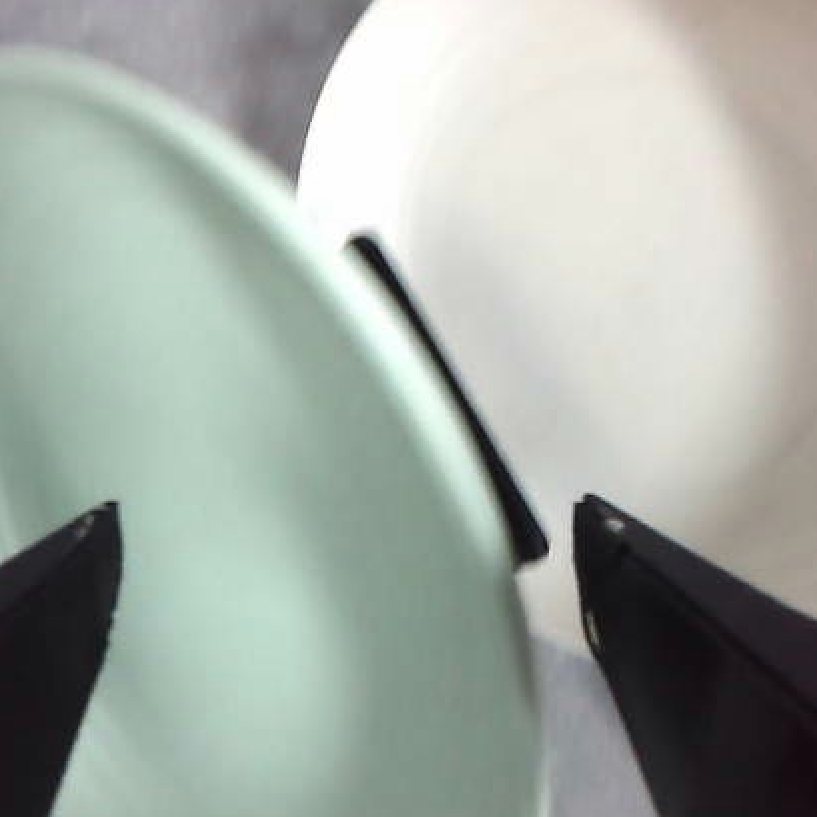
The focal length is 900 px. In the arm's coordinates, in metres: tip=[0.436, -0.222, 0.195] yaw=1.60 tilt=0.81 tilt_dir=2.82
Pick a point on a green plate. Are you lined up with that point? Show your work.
Green plate: at (196, 526)
Spot straight below the gripper: (243, 615)
Error right in the image: about -0.009 m
Error up in the image: about 0.017 m
Image right, in the arm's axes = (cos(yaw), sin(yaw)) = (cos(1.60), sin(1.60)) = (-0.029, 1.000)
Image up, in the arm's axes = (-sin(yaw), cos(yaw)) = (-1.000, -0.029)
Move = error right * image right + error up * image up = -0.009 * (-0.029, 1.000) + 0.017 * (-1.000, -0.029) = (-0.017, -0.009) m
Goal = tip + move = (0.436, -0.222) + (-0.017, -0.009) = (0.419, -0.231) m
Length of the move = sqrt((-0.017)^2 + (-0.009)^2) = 0.019 m
Lined up (within 0.02 m)? 0.019 < 0.02, so yes
